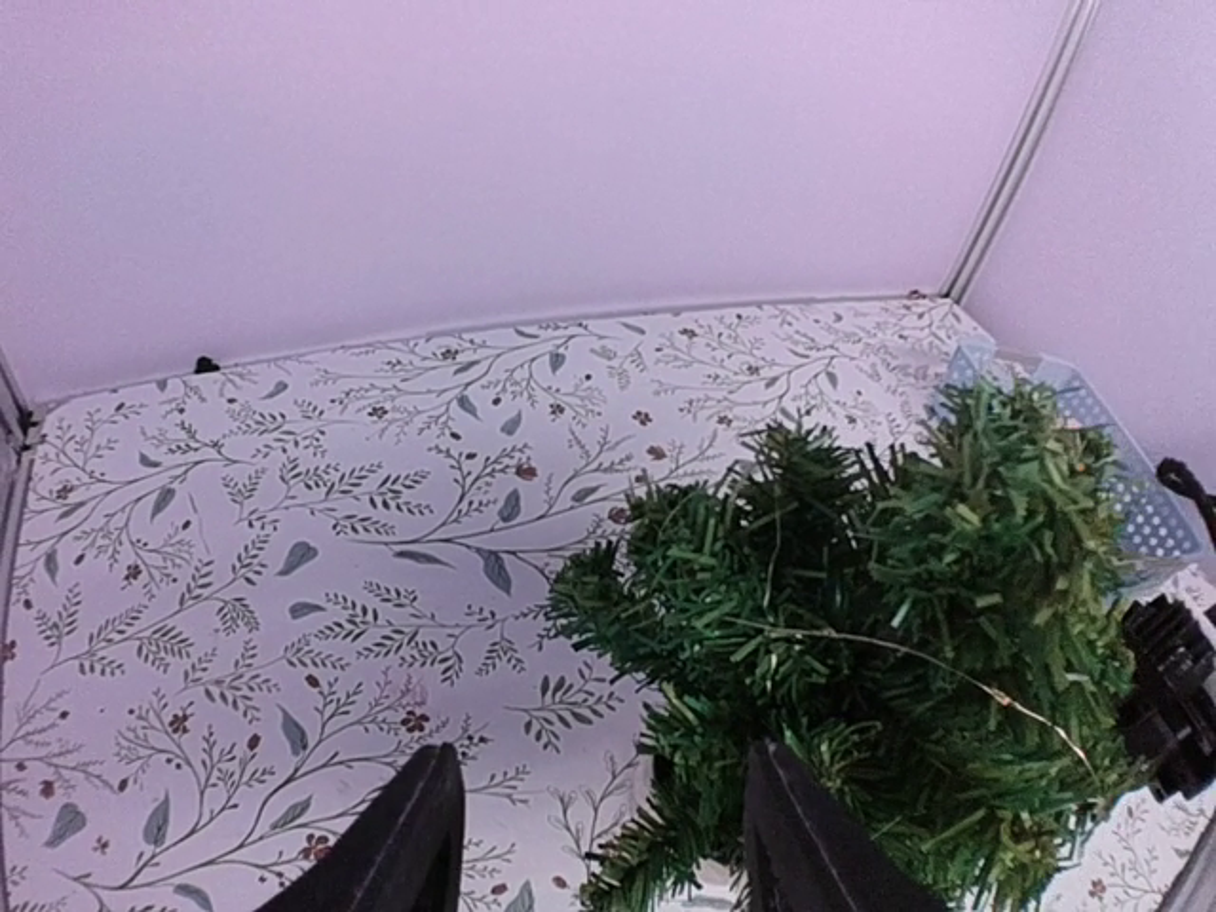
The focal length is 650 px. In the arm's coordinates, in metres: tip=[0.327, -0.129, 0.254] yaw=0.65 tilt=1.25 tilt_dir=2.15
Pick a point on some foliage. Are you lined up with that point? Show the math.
Foliage: pixel (897, 616)
Where the gripper would land if lowered vertically: (507, 904)
Offset right in the image ≈ 0.082 m
Offset up in the image ≈ 0.048 m
Image right, in the arm's axes = (cos(yaw), sin(yaw)) = (cos(0.65), sin(0.65)) = (0.796, 0.605)
Image up, in the arm's axes = (-sin(yaw), cos(yaw)) = (-0.605, 0.796)
Move = offset right · image right + offset up · image up = 0.082 · (0.796, 0.605) + 0.048 · (-0.605, 0.796) = (0.036, 0.088) m
Goal = tip + move = (0.327, -0.129) + (0.036, 0.088) = (0.363, -0.041) m
Distance to move = √(0.036² + 0.088²) = 0.095 m
Lined up (within 0.02 m)? 0.095 ≥ 0.02, so no
